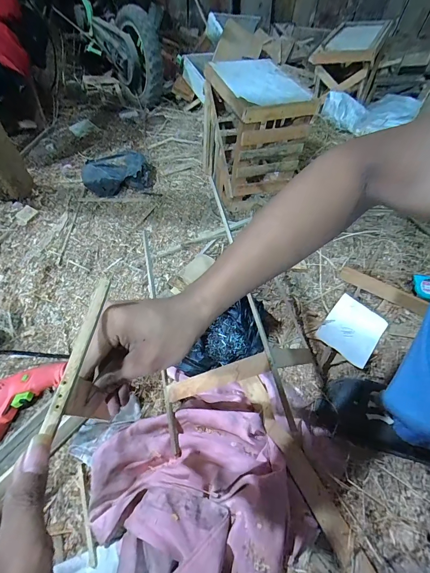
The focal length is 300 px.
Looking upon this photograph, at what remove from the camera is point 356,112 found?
3.729 feet

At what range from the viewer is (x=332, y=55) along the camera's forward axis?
114.9 cm

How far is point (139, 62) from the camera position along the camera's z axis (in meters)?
1.302

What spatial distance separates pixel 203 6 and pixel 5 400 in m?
2.065

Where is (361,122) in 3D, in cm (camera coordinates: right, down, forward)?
(56.5, -63.3, 115.0)

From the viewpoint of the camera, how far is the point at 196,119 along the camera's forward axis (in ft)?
4.177

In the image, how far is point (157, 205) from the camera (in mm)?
901

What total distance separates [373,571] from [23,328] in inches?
29.63

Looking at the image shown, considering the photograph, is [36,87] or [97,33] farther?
[97,33]

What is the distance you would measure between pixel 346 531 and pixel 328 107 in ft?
4.158

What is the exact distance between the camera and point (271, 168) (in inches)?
32.39

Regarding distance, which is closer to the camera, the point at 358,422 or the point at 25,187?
the point at 358,422

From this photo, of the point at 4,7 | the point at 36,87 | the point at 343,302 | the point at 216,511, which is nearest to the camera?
the point at 216,511

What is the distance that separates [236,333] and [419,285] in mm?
450

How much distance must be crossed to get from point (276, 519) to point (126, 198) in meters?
0.856

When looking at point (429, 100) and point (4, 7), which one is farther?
point (4, 7)

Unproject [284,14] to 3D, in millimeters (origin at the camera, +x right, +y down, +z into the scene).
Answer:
(392, -1538, 1690)

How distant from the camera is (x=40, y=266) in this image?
0.740 meters

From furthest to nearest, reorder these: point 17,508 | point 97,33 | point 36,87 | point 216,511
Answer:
1. point 97,33
2. point 36,87
3. point 216,511
4. point 17,508

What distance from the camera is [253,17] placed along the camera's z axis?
1.659m

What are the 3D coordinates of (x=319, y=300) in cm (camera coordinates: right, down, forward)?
(24.1, 3.2, 69.1)

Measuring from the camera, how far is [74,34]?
145.1cm

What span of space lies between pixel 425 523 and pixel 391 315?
364 millimetres
